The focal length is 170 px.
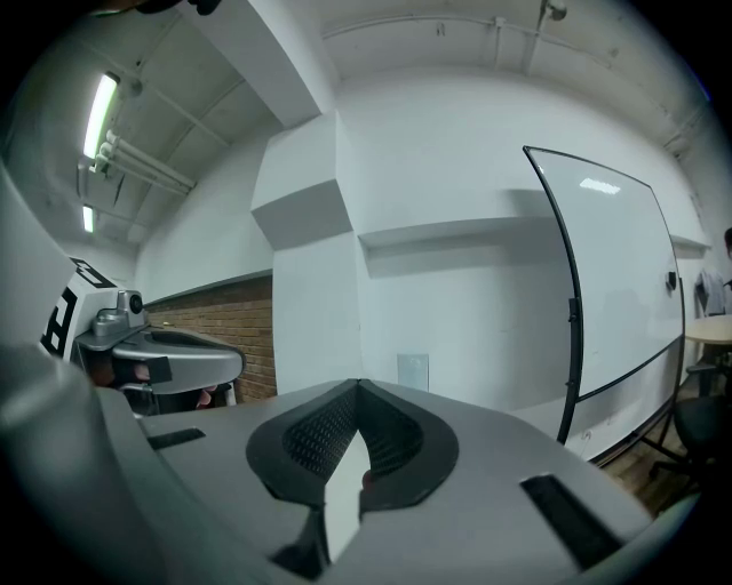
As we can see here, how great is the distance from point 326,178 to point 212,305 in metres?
1.366

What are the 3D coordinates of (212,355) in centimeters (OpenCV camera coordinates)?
(-12.0, 4.9, 10.6)

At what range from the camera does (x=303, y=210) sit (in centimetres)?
60.9

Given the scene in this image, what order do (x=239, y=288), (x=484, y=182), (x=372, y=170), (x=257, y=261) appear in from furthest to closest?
1. (x=239, y=288)
2. (x=257, y=261)
3. (x=372, y=170)
4. (x=484, y=182)

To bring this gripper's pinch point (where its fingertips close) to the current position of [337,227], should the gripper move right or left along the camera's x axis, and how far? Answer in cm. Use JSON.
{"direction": "left", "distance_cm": 9.7}

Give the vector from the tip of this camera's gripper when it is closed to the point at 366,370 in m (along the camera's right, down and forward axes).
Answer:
(0.014, 0.231, 0.502)

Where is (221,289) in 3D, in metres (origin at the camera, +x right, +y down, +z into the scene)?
(-1.108, -0.034, 1.118)

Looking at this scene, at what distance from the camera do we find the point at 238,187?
3.344ft

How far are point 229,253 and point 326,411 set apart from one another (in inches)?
49.47

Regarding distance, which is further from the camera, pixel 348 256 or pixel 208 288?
pixel 208 288

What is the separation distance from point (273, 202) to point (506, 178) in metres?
0.960

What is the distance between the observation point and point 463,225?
0.602 m

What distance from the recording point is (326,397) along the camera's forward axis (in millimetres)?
82

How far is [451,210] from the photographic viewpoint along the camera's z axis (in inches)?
22.76

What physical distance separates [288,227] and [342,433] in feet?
2.448

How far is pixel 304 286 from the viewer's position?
2.229 ft

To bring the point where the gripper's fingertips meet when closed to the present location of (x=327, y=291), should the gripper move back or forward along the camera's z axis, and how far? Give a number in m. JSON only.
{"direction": "forward", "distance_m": 0.540}

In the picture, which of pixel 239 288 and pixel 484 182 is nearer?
pixel 484 182

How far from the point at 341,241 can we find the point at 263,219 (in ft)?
1.173

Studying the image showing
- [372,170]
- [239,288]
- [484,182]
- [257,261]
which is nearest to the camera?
[484,182]

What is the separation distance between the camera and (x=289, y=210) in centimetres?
61.2

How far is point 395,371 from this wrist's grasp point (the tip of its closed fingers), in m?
0.698

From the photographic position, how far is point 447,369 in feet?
2.180

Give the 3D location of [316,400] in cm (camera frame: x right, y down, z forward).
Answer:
(-2.4, 5.3, 7.7)

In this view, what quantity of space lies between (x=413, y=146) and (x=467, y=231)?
1.547 ft

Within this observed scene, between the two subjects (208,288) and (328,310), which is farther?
(208,288)

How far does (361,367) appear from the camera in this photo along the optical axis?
0.580 meters
